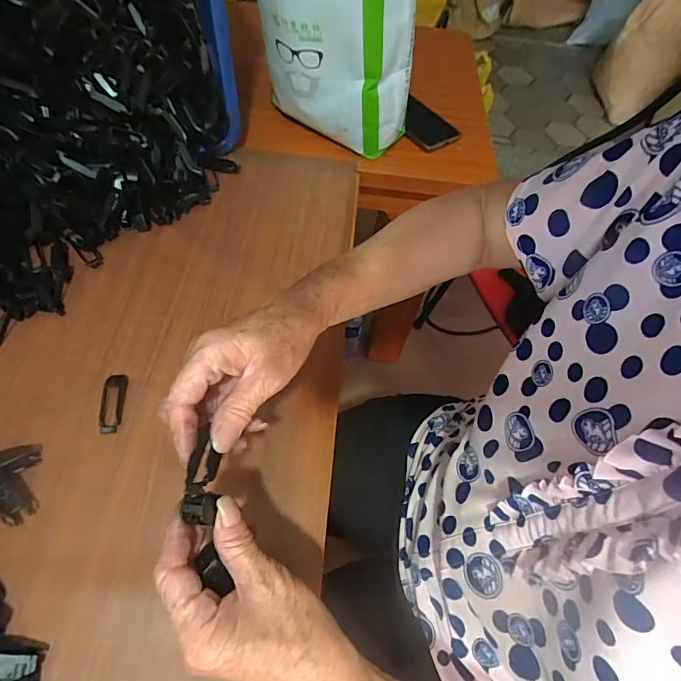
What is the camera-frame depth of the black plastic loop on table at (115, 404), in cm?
39.8
